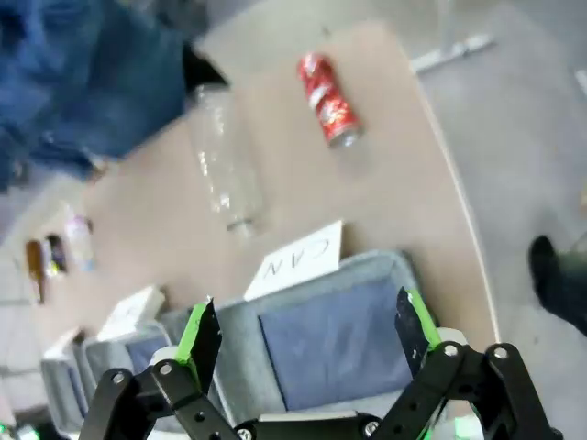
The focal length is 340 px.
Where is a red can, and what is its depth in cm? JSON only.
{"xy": [327, 100], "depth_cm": 43.3}
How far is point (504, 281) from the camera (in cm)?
107.4
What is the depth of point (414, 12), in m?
1.175
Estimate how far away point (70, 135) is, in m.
0.525
